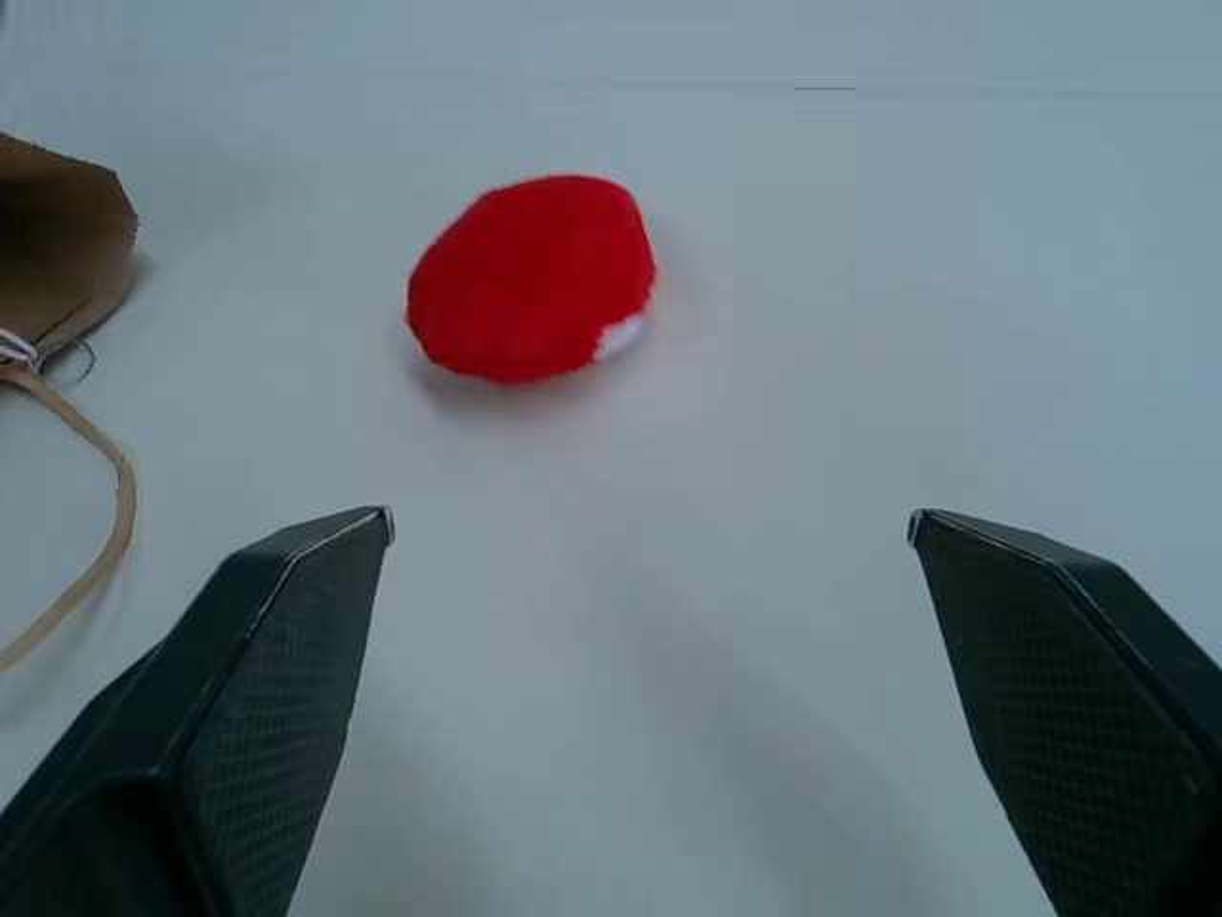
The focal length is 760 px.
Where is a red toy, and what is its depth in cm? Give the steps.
Position in the image: (535, 276)
Endpoints: (408, 318), (651, 246)
Span in pixels = √((651 - 408)² + (318 - 246)²) = 253 px
Physical span ≈ 6.7 cm
Distance = focal length × physical span / span in pixels = 760 × 6.7 / 253 = 20.1 cm
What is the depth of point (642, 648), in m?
0.153
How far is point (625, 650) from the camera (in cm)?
15.4
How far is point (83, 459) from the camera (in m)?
0.203
